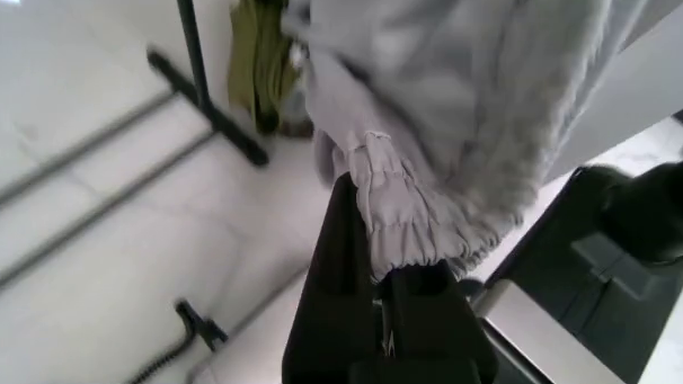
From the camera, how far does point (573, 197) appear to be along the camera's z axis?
0.415 meters

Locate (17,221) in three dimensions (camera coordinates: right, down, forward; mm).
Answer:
(-642, 58, 705)

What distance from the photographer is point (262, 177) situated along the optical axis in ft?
2.794

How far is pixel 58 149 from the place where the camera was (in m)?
0.775

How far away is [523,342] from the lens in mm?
333

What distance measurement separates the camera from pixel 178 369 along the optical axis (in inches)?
26.18

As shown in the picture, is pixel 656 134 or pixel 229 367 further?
pixel 656 134

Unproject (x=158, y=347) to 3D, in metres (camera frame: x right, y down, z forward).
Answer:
(-0.343, 0.292, 0.675)

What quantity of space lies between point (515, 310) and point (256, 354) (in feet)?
1.092

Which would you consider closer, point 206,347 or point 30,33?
point 206,347

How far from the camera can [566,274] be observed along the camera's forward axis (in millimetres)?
370

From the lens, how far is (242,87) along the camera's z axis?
1.563 feet

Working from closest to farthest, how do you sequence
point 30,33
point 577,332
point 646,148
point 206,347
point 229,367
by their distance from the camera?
point 577,332 < point 229,367 < point 206,347 < point 30,33 < point 646,148

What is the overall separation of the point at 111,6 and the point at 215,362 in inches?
38.23

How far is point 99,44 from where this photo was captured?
2.948 feet

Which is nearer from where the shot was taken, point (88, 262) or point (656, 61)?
point (656, 61)

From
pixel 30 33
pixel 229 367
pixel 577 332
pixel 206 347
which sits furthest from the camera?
pixel 30 33

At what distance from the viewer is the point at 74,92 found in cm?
83.3

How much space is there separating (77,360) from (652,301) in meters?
0.852

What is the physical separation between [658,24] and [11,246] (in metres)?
1.131

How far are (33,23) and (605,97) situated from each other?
1257mm

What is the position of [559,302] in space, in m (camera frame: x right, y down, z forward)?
(0.211, 0.107, 0.356)

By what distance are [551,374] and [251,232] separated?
610mm
